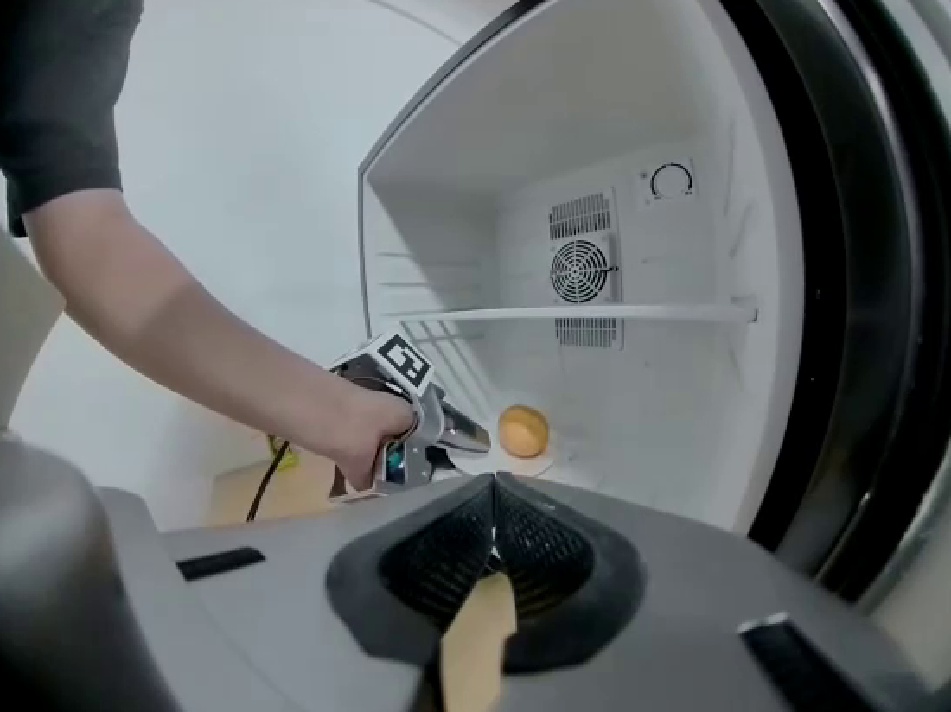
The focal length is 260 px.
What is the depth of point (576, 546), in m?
0.06
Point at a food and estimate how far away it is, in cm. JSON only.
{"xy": [524, 431], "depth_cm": 32.8}
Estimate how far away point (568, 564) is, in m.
0.07
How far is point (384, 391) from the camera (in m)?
0.22
